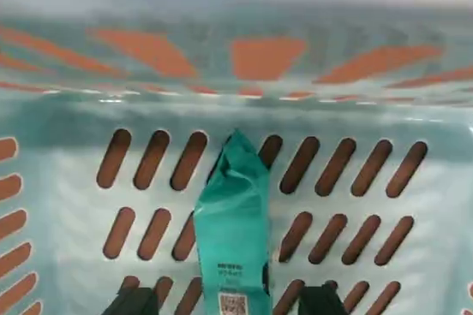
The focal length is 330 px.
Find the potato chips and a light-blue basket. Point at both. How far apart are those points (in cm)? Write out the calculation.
Potato chips: pixel (232, 254), depth: about 16.3 cm
Light-blue basket: pixel (60, 194), depth: about 19.8 cm
Difference across the image: about 11.0 cm
Depth difference = 19.8 - 16.3 = 3.5 cm
Distance = sqrt(difference across the image^2 + depth difference^2) = sqrt(11.0^2 + 3.5^2) = 11.5 cm
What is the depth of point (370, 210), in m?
0.208
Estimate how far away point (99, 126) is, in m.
0.189
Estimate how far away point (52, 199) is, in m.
0.198
